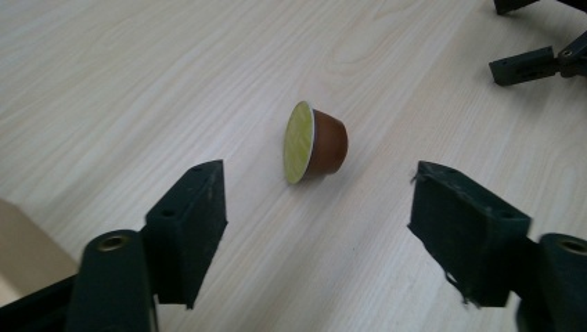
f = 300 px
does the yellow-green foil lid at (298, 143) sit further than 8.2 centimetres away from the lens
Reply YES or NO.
YES.

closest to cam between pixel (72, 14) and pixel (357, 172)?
Pixel (357, 172).

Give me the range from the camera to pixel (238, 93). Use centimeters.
24.0 centimetres.

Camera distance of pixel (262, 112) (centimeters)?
23.2 centimetres.

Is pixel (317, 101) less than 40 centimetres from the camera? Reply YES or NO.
YES.

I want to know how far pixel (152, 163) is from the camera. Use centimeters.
21.1 centimetres.

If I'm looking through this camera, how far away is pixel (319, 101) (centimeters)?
23.9 centimetres.

